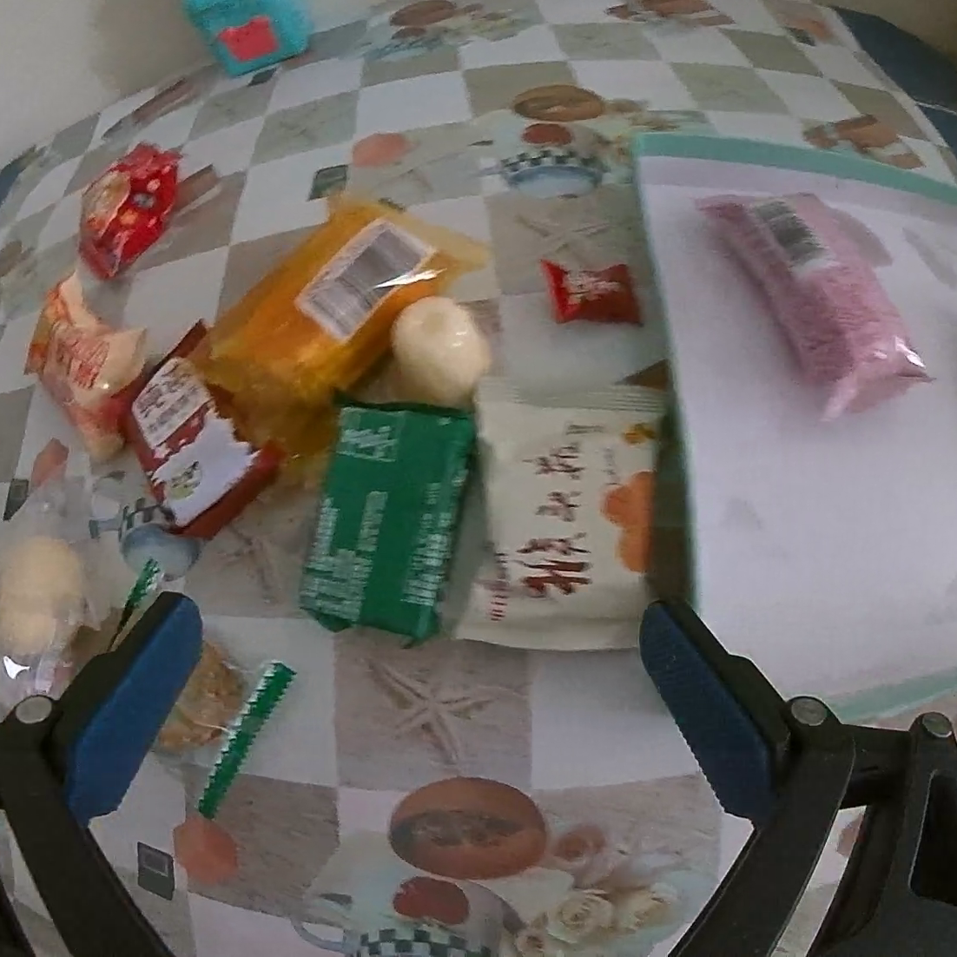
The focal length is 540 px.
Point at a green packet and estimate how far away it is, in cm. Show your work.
Pixel: (399, 465)
Edge pixels: (365, 624), (409, 404)
Apparent size = √((409 - 365)² + (624 - 404)²) = 224 px
Actual size ≈ 7.0 cm
Distance from the camera = focal length · actual size / apparent size = 540 · 7.0 / 224 = 16.9 cm
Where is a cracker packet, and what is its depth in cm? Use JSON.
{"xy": [569, 465], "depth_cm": 16.2}
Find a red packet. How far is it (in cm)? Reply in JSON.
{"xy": [592, 296], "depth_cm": 18.4}
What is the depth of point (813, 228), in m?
0.149
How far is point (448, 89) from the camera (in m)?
0.269
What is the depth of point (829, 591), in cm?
14.0
